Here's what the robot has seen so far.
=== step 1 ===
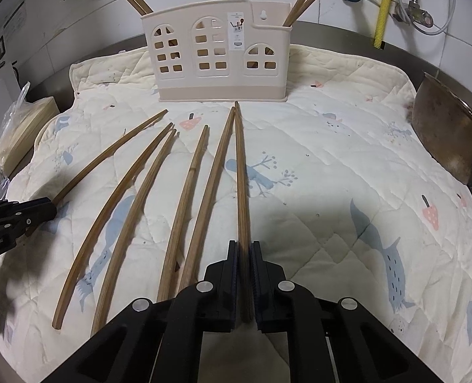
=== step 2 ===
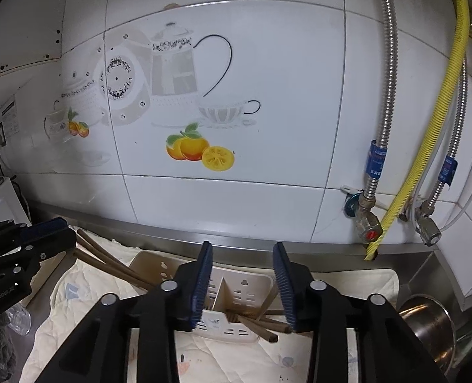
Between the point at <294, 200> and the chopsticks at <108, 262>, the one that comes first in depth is the chopsticks at <108, 262>.
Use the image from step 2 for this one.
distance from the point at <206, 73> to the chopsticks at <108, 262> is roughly 26.0 cm
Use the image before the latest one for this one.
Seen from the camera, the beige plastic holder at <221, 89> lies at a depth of 25.2 cm.
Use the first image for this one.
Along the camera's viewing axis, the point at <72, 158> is 21.1 cm out.
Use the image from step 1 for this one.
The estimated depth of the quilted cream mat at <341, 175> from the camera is 16.3 cm.
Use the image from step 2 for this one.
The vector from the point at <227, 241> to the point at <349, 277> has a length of 24.3 cm.
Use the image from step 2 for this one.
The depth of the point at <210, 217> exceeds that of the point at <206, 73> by 11.8 cm.
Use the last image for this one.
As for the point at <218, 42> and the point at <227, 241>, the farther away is the point at <227, 241>.
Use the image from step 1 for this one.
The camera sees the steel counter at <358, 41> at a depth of 25.1 cm.
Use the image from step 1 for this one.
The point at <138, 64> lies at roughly 30.6 cm from the camera.
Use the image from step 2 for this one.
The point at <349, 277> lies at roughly 32.0 cm from the camera.
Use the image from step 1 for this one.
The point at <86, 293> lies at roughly 10.5 cm from the camera.
